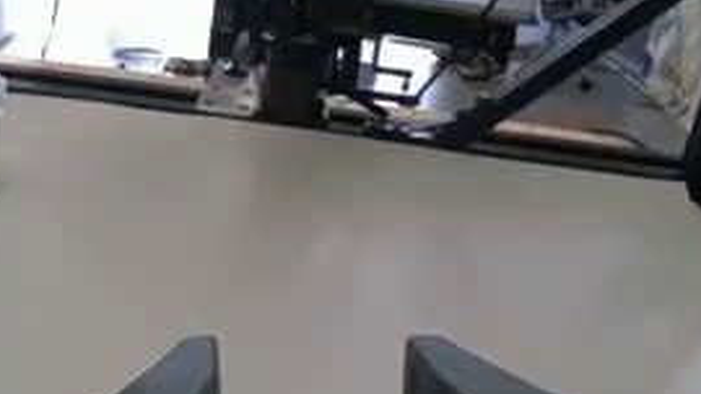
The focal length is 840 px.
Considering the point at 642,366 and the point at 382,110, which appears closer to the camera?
the point at 642,366

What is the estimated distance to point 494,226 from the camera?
0.616 metres

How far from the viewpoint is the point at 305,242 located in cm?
54.1

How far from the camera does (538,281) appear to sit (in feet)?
1.794

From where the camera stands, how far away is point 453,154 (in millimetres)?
747

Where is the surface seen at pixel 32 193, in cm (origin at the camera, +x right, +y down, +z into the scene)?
(-21.4, -0.3, 54.5)

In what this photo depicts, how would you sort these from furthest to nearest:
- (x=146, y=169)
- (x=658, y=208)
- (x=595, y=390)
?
1. (x=658, y=208)
2. (x=146, y=169)
3. (x=595, y=390)

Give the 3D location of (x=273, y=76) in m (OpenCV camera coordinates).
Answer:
(-0.068, -0.103, 0.731)

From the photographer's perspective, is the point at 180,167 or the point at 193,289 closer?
the point at 193,289

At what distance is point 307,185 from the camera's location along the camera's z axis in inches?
24.85

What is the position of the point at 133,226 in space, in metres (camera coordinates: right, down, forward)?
(-0.138, 0.019, 0.520)

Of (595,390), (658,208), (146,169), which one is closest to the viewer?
(595,390)

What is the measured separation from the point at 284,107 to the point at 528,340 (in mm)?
344

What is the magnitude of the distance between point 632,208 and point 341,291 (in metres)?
0.308

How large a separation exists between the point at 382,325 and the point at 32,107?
40.0cm

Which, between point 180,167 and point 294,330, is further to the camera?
point 180,167

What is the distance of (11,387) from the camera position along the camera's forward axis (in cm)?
35.3

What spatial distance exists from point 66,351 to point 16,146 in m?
0.279

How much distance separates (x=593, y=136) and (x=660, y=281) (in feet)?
0.967

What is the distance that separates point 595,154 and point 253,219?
36.6 cm

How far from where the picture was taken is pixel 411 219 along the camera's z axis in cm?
60.6

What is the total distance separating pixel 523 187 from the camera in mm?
700

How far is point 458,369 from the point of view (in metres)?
0.094
